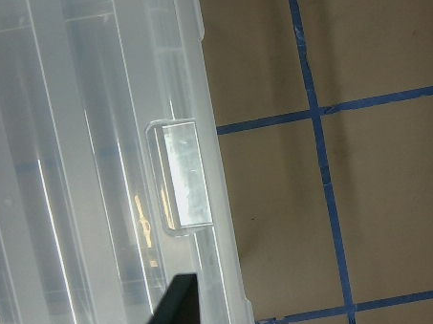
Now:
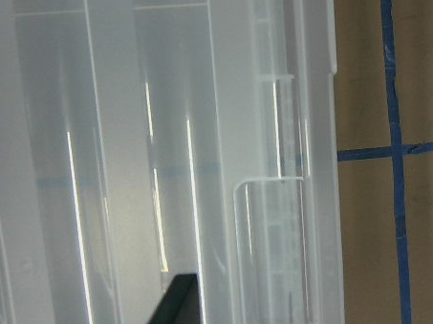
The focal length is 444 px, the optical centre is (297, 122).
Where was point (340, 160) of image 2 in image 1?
[268, 124]
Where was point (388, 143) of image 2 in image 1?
[307, 107]
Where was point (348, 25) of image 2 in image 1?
[263, 13]
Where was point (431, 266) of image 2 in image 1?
[355, 206]
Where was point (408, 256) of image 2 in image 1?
[335, 200]
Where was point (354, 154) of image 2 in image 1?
[279, 119]
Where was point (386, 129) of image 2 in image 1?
[304, 95]
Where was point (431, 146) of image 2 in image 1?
[343, 106]
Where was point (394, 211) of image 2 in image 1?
[319, 163]
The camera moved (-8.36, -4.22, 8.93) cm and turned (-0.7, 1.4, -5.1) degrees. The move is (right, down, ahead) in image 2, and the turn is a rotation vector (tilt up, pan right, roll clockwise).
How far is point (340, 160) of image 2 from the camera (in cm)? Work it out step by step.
Match in image 1: (268, 124)
Lens distortion: small
Without the rotation = (268, 124) rotated by (0.7, -1.4, 5.1) degrees = (257, 116)
Disparity in x = 257 - 340 = -83 px
Pixels from centre = 257 - 297 = -40 px
Depth = (focal length * move right - pixels from centre * move ahead) / disparity = (444 * (-8.36) - (-40) * 8.93) / (-83) = (-3711.84 - (-357.2)) / (-83) = -3354.64 / (-83) = 40.4 cm
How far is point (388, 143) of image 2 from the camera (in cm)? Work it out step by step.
Match in image 1: (307, 107)
Lens distortion: small
Without the rotation = (307, 107) rotated by (0.7, -1.4, 5.1) degrees = (298, 102)
Disparity in x = 298 - 388 = -90 px
Pixels from centre = 298 - 297 = 1 px
Depth = (focal length * move right - pixels from centre * move ahead) / disparity = (444 * (-8.36) - 1 * 8.93) / (-90) = (-3711.84 - 8.93) / (-90) = -3720.77 / (-90) = 41.3 cm
